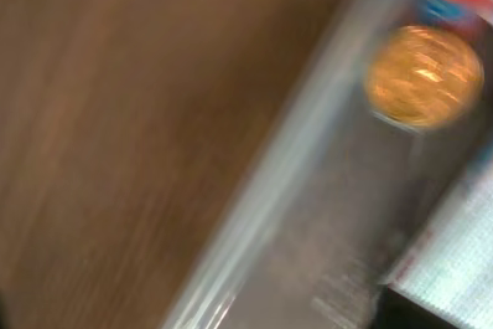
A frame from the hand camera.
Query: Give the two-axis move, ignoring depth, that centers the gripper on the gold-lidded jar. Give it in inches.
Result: Approximately 3.9in to the right and 1.2in up.
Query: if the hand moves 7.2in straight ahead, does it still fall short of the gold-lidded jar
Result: no
